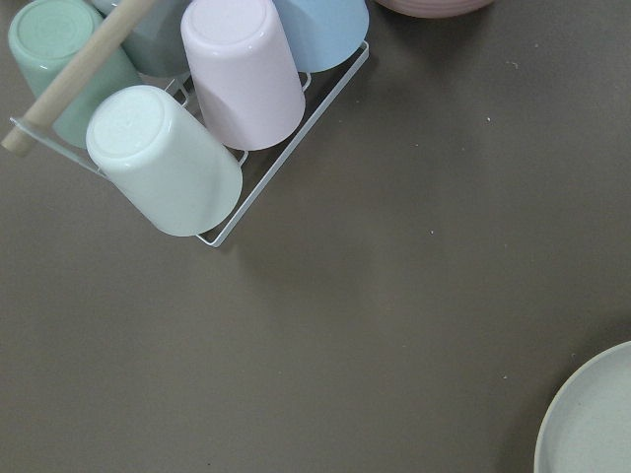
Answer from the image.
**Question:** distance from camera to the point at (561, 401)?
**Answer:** about 346 millimeters

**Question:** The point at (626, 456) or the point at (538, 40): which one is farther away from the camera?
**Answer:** the point at (538, 40)

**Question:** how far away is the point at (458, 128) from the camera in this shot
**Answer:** about 403 millimeters

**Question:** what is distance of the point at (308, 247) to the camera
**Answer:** about 401 millimeters

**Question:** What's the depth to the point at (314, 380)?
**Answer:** about 381 millimeters

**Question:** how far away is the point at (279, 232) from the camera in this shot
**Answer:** about 406 millimeters

